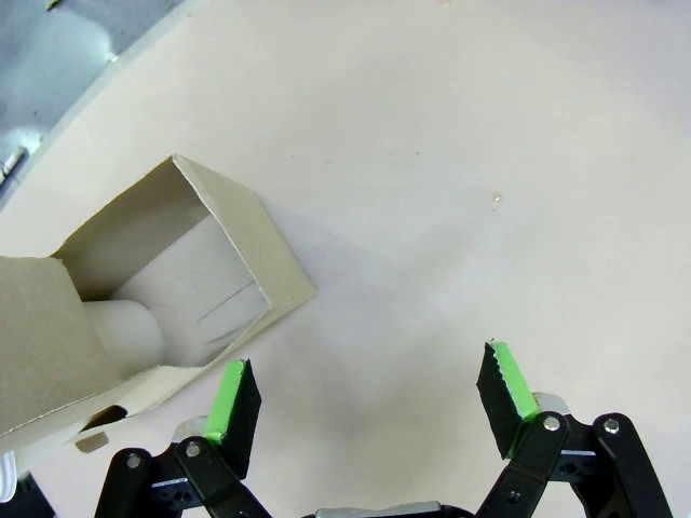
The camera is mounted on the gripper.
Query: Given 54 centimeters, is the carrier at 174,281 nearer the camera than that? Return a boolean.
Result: True
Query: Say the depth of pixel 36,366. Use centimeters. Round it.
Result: 12
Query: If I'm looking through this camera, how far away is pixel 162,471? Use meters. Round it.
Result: 0.09
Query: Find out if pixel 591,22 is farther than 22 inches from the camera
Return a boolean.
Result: False
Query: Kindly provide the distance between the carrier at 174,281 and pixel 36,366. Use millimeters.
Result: 145
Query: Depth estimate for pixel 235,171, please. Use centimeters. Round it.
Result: 26
